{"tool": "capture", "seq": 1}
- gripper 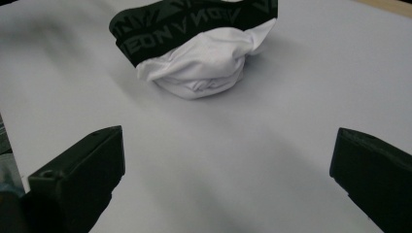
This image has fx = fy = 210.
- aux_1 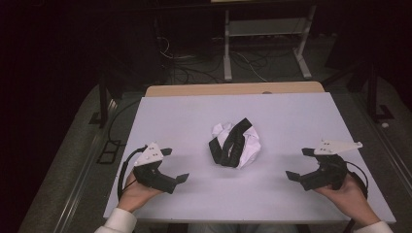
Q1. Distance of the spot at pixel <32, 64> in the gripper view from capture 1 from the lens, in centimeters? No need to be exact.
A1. 29 cm

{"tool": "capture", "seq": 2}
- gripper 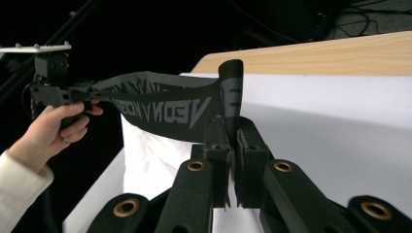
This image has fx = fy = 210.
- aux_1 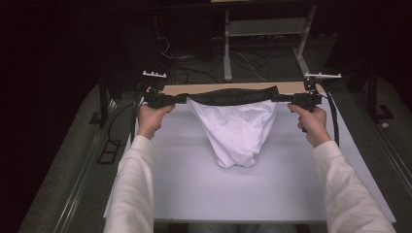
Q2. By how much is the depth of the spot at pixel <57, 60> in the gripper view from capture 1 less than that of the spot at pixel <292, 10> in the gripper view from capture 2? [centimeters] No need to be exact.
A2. 96 cm

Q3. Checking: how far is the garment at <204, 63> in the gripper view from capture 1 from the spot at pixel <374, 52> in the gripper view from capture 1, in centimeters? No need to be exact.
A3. 23 cm

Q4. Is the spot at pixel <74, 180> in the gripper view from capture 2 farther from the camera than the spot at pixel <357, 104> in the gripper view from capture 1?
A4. Yes

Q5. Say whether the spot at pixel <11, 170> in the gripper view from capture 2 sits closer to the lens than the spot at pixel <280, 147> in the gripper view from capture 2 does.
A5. No

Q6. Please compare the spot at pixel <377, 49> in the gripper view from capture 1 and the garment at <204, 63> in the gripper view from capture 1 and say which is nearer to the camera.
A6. The garment at <204, 63> in the gripper view from capture 1

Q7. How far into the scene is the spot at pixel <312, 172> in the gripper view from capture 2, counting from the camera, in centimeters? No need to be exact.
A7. 23 cm

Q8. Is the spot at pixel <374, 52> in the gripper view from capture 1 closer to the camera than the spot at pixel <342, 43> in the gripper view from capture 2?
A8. Yes

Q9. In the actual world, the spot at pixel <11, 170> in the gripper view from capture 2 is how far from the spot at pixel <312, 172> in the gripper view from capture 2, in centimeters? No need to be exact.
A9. 43 cm

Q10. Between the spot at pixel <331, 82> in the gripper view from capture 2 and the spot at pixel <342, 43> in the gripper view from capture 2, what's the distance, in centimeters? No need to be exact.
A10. 10 cm

